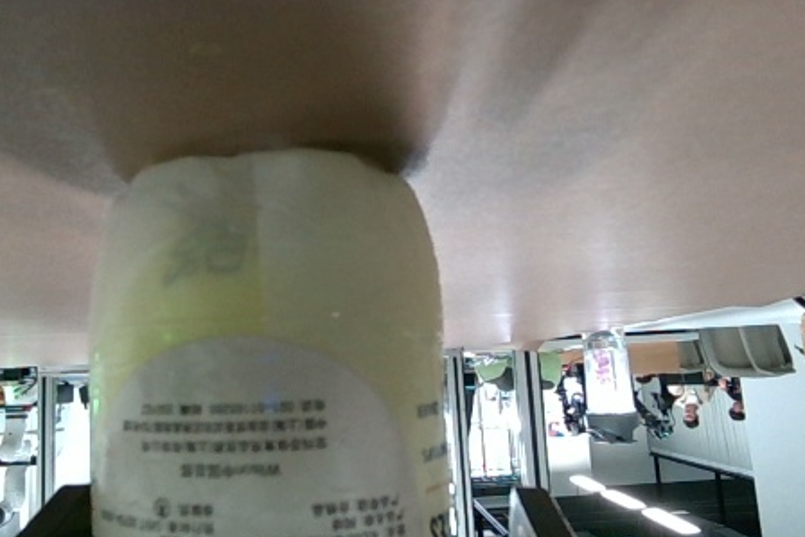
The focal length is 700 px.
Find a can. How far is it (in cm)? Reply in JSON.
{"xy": [263, 417], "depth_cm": 11.1}
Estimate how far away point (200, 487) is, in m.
0.11
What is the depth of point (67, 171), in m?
0.14
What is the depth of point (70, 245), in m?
0.22
